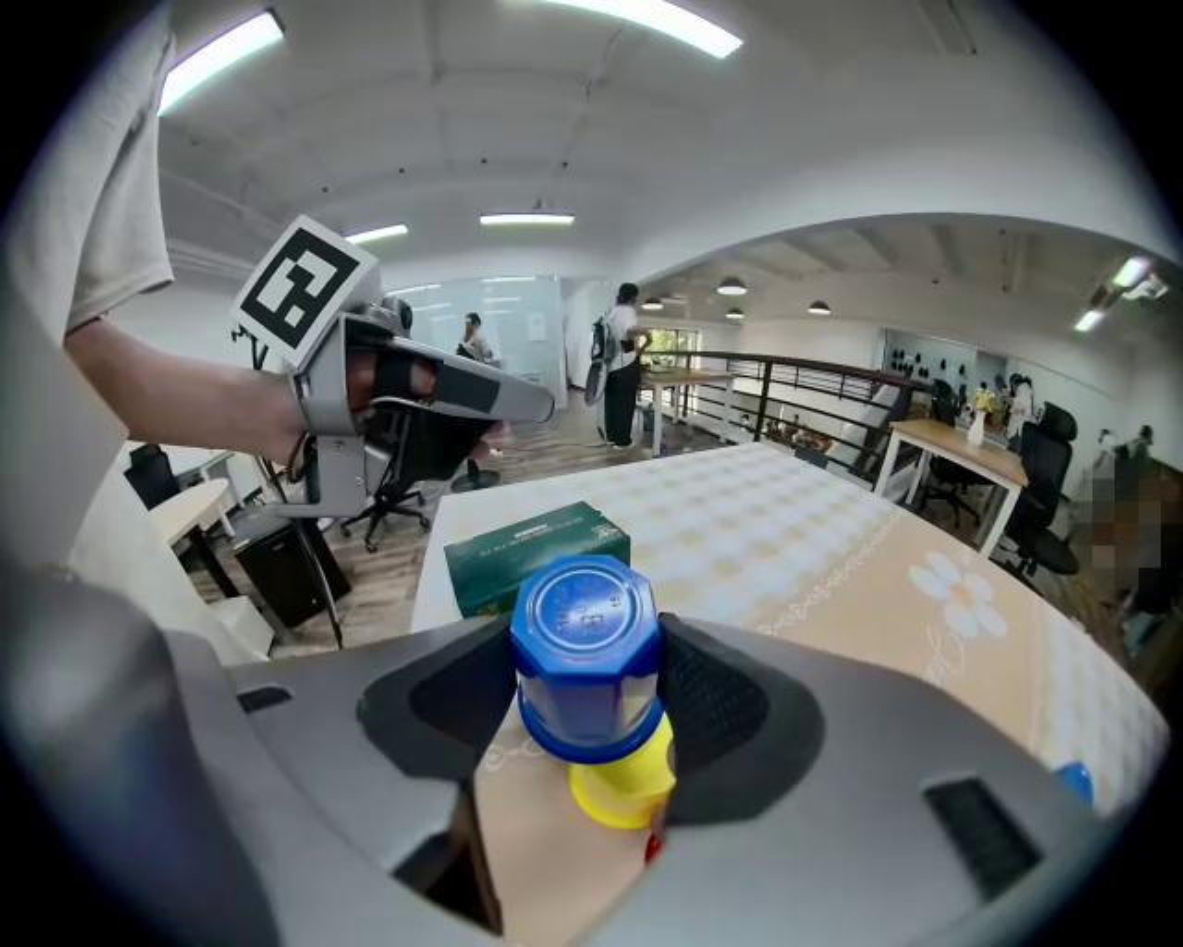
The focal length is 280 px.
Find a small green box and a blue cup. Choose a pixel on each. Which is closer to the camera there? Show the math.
Small green box: at (490, 566), depth: about 21.5 cm
Blue cup: at (585, 633), depth: about 7.7 cm
Compare the depths: 7.7 < 21.5
Closer: blue cup
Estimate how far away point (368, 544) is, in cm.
144.4
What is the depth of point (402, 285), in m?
2.926
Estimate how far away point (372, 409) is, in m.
0.136
